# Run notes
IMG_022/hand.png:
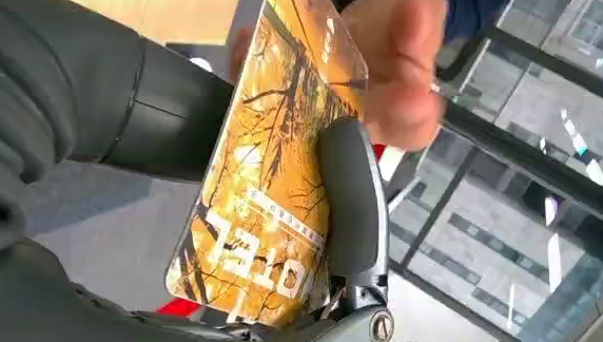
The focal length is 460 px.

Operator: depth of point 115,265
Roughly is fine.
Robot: 7 ft
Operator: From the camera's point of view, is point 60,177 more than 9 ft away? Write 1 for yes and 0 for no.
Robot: 0
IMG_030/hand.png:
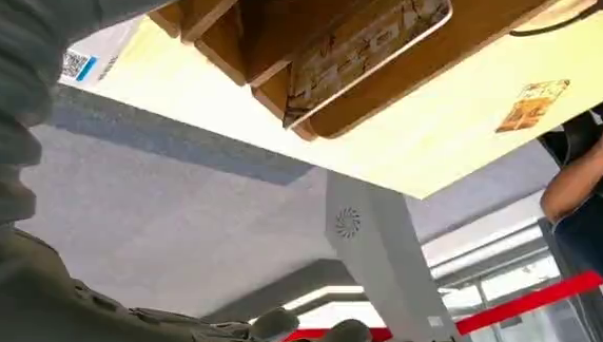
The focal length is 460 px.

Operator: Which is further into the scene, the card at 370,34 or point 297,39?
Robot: point 297,39
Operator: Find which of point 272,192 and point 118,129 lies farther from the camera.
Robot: point 272,192
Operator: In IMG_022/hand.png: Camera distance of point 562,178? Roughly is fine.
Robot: 10 ft
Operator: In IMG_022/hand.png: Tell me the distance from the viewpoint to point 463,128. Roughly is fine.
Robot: 10 ft
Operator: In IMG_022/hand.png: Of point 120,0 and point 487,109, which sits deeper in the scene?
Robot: point 487,109
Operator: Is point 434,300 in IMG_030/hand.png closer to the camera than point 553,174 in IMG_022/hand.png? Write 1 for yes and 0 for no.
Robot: 1
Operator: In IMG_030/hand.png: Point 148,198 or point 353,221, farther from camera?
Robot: point 148,198
